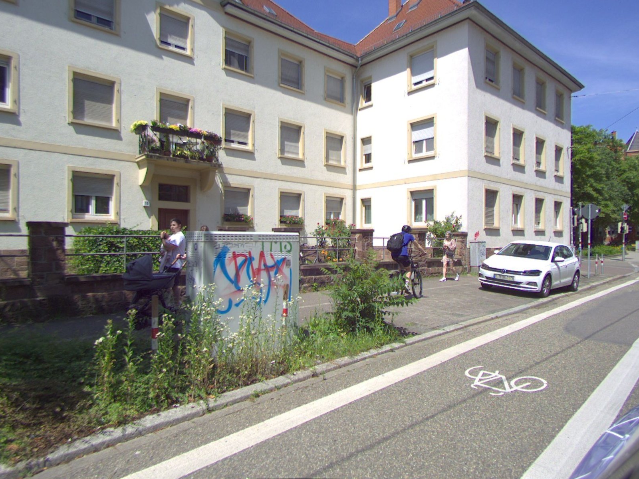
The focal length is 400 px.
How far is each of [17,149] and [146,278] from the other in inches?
325

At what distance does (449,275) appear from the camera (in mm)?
14836

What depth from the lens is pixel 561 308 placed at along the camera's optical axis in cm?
900

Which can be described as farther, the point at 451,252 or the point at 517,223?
the point at 517,223

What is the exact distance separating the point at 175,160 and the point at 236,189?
10.6 ft

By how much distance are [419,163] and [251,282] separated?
47.3 feet

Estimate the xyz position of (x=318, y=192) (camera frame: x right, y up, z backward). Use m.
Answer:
(-0.05, 2.14, -18.76)

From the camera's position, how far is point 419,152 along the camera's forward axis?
18.0 m

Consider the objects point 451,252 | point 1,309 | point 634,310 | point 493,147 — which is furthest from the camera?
point 493,147

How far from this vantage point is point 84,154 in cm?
1209

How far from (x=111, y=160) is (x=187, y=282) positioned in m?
9.98

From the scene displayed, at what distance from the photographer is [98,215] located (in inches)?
494

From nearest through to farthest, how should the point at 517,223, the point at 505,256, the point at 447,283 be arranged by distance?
the point at 505,256 < the point at 447,283 < the point at 517,223

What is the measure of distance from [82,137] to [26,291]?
7.43 m

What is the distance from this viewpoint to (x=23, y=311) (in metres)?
6.23

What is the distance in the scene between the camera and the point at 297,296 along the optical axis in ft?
31.0

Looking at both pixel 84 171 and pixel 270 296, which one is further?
pixel 84 171

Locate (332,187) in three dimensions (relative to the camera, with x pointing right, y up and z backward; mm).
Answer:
(627, 2471, -19340)

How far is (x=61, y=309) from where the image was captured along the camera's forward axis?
21.6 ft

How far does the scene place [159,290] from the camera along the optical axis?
20.3ft

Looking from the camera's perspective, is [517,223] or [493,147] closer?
[493,147]

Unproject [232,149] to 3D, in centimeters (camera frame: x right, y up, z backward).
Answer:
(-348, 344, -1563)

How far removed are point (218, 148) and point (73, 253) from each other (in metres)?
7.83
